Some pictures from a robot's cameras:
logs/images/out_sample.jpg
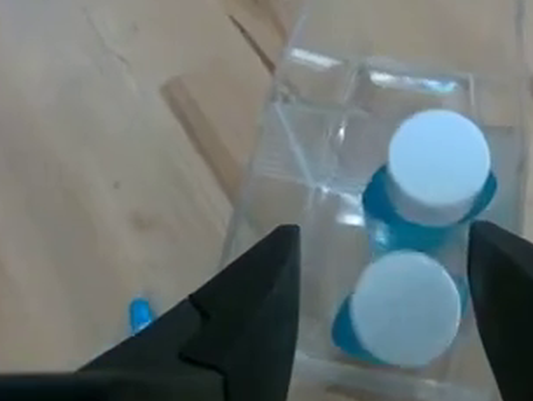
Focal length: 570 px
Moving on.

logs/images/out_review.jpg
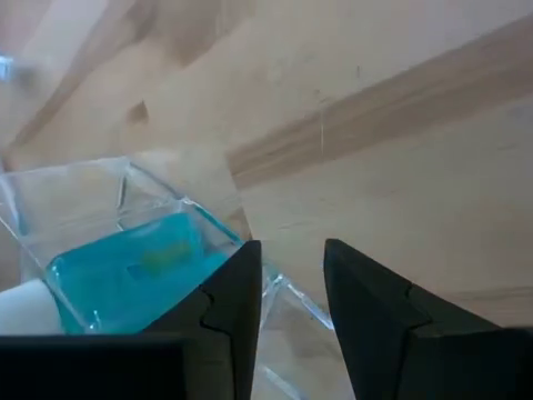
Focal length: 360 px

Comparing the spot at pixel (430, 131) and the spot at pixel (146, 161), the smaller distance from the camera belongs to the spot at pixel (430, 131).
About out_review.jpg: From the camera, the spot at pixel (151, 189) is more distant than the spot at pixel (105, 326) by 8.0 centimeters.
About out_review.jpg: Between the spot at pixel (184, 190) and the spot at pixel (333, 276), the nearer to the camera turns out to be the spot at pixel (333, 276).
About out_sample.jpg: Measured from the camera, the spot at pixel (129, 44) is 26.0 centimeters away.
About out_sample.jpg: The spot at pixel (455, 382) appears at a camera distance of 19.8 centimeters.
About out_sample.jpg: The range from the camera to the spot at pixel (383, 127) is 22.6 centimeters.
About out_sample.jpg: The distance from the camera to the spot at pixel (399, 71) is 23.1 centimeters.
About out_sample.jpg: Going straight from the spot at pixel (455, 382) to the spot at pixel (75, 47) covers 21.2 centimeters.
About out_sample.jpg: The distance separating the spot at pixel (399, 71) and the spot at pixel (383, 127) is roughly 2.6 centimeters.
